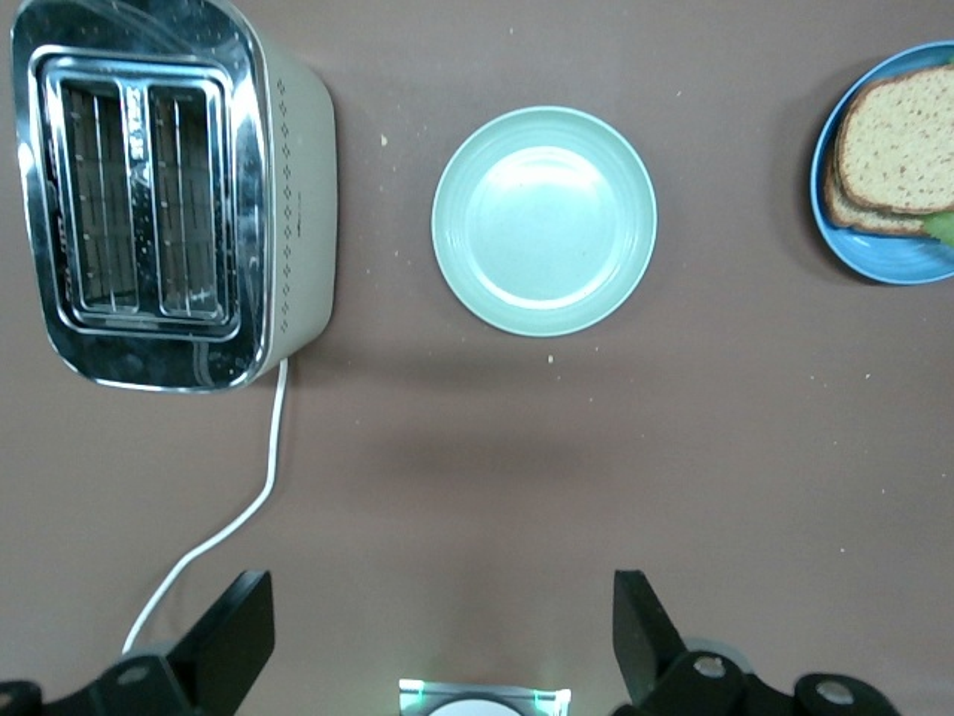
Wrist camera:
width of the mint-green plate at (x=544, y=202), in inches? Somewhere near 7.8in.
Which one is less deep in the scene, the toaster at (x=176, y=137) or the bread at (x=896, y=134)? The toaster, by the look of it.
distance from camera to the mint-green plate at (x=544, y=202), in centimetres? The depth is 52.2cm.
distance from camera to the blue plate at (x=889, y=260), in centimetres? About 52.8cm from the camera.
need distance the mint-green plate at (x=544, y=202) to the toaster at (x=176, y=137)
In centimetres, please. About 29.6cm.
